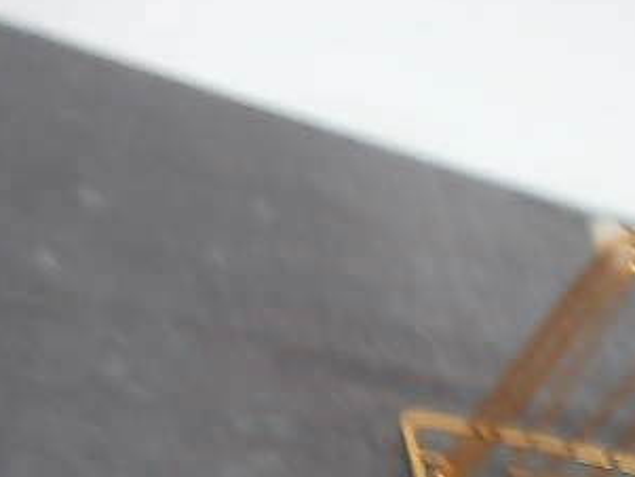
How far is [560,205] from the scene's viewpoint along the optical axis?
83.3cm

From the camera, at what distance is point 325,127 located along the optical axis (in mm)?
777

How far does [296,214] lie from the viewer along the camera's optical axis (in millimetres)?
643

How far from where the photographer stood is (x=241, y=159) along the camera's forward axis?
676 millimetres

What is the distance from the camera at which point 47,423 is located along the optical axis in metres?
0.41

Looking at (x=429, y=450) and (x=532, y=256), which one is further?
(x=532, y=256)

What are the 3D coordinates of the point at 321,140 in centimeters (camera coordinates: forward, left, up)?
(75.6, -0.3, 7.6)

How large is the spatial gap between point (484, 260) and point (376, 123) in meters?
0.16

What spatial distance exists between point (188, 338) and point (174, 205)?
124mm

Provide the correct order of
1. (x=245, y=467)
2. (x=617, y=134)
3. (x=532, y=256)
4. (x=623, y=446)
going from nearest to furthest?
1. (x=245, y=467)
2. (x=623, y=446)
3. (x=532, y=256)
4. (x=617, y=134)

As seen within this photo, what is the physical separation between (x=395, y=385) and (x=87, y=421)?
0.599 feet

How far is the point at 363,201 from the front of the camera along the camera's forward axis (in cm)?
69.6

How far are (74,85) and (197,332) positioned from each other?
0.808 ft

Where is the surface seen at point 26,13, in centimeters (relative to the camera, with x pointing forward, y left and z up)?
(70.6, 20.5, 15.7)

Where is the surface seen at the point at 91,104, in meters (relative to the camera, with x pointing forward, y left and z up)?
(0.658, 0.150, 0.088)

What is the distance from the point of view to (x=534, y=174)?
827 millimetres

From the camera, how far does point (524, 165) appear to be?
820mm

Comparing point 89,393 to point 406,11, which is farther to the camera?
point 406,11

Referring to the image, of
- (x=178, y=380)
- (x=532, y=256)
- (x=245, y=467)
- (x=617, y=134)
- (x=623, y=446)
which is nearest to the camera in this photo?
(x=245, y=467)

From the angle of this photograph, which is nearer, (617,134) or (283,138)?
(283,138)

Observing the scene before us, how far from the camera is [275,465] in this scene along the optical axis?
0.44 meters

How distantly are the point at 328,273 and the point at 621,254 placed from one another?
249 mm

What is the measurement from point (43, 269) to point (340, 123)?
0.34m
